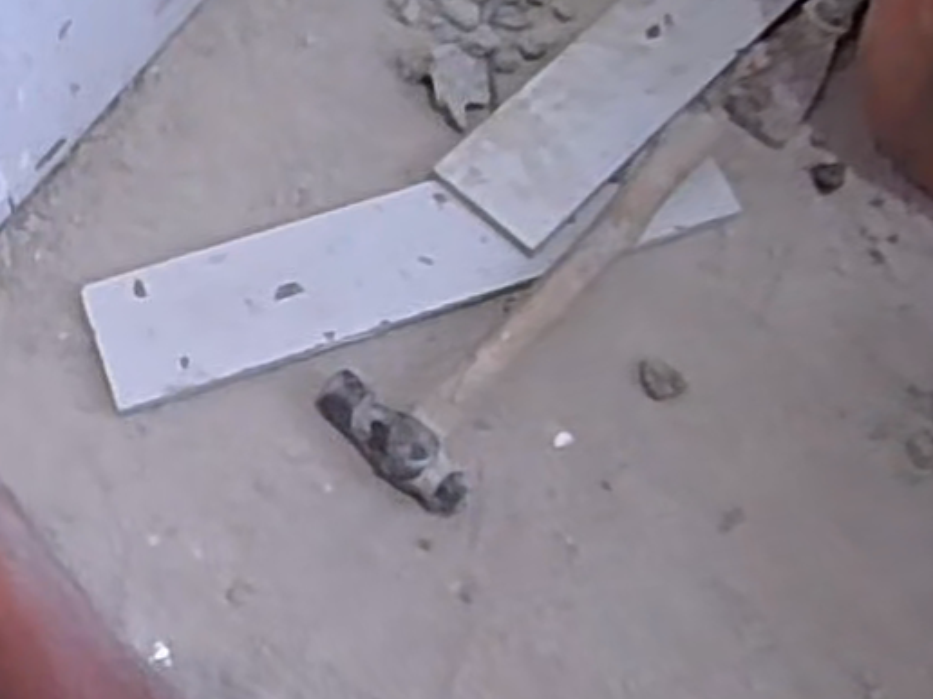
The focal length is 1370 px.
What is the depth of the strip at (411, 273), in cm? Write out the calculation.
Edges: (97, 361), (713, 168)
Actual span: about 36.9 cm
Span in the image = sqrt((713 - 97)^2 + (361 - 168)^2) = 646 px
Distance from the camera = focal length * actual span / span in the image = 1370 * 36.9 / 646 = 78.3 cm
